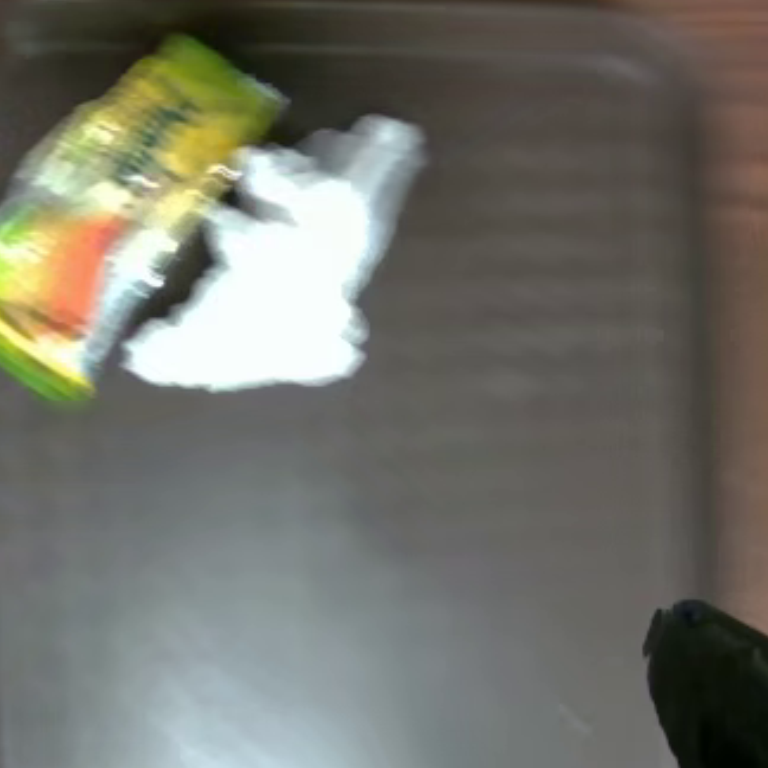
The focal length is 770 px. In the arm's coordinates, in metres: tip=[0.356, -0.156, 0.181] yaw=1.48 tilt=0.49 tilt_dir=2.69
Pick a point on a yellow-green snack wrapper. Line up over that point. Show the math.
Yellow-green snack wrapper: pixel (53, 273)
Going straight down, the gripper lands at: (199, 468)
Gap right in the picture ≈ -0.049 m
Gap up in the picture ≈ 0.066 m
Picture right, in the arm's axes = (cos(yaw), sin(yaw)) = (cos(1.48), sin(1.48)) = (0.091, 0.996)
Picture up, in the arm's axes = (-sin(yaw), cos(yaw)) = (-0.996, 0.091)
Move = gap right × picture right + gap up × picture up = -0.049 × (0.091, 0.996) + 0.066 × (-0.996, 0.091) = (-0.070, -0.043) m
New position = tip + move = (0.356, -0.156) + (-0.070, -0.043) = (0.286, -0.199) m
Length of the move = √((-0.070)² + (-0.043)²) = 0.082 m
Lined up before moving (within 0.02 m)? 0.082 ≥ 0.02, so no
